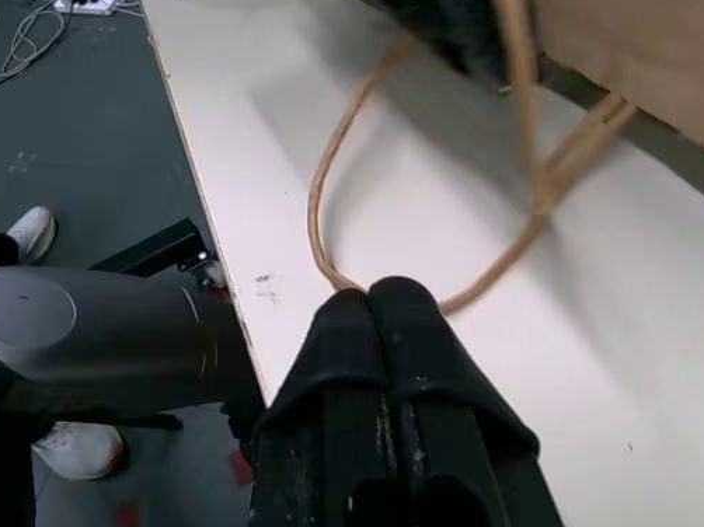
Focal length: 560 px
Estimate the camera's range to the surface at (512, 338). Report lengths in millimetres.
Close to 141 mm.

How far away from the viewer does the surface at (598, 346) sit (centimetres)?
It's roughly 13.6 cm from the lens.

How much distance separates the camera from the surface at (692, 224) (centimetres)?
Looks like 14.5 cm.

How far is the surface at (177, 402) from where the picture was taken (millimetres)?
Depth: 396 mm.

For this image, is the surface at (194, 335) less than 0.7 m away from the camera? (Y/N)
Y

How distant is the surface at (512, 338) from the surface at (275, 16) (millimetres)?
roughly 170 mm

